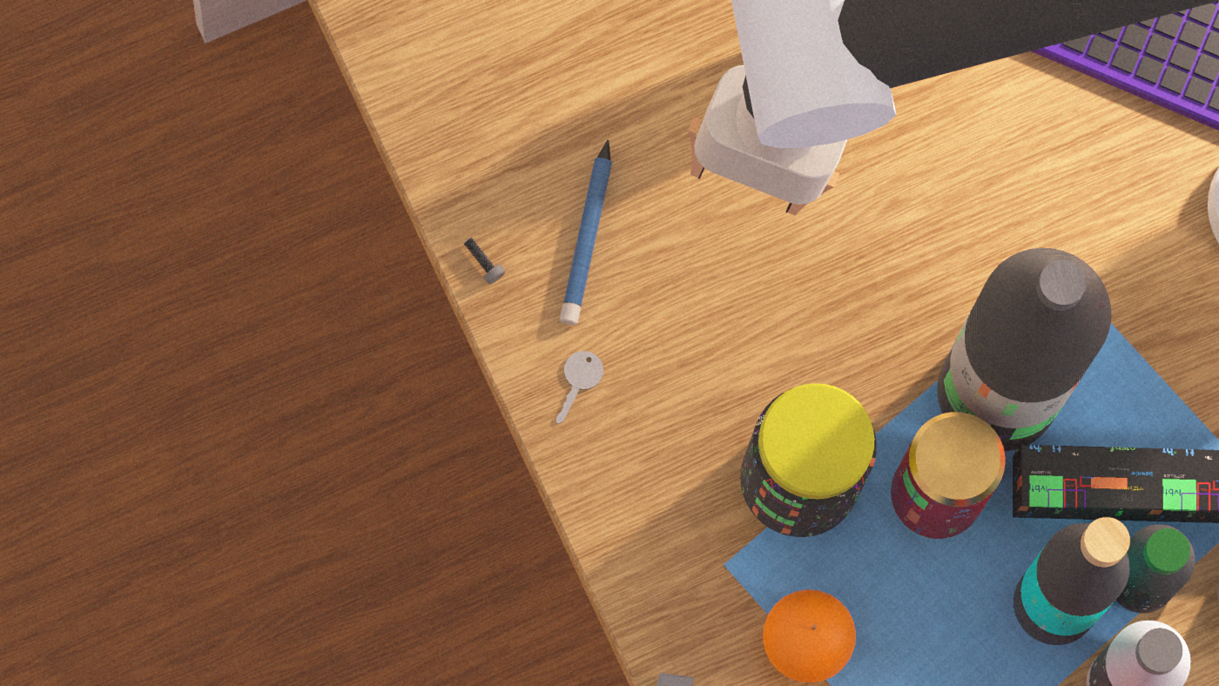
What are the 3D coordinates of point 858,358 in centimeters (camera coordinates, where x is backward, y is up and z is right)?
(-316.8, -1.1, 17.7)

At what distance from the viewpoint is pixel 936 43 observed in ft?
8.421

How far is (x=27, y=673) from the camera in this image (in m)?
3.892

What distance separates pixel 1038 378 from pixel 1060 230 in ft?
0.935

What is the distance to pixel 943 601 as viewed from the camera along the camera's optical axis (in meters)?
3.127

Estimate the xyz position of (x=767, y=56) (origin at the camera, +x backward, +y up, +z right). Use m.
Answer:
(-2.588, 0.167, 0.092)

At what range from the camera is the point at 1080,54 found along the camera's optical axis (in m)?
3.215

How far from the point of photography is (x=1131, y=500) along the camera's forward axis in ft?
10.199

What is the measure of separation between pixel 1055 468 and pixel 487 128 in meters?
0.476

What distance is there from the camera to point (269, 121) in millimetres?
4022

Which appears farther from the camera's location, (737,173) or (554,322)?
(554,322)

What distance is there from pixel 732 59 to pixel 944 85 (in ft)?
0.507

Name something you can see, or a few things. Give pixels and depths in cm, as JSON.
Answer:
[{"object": "can", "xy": [947, 475], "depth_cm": 302.4}]

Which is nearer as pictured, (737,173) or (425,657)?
(737,173)

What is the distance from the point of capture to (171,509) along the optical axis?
3.933 meters

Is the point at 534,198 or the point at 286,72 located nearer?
the point at 534,198

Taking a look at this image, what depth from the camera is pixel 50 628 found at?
12.805 ft

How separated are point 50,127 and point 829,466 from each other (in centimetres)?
123.0
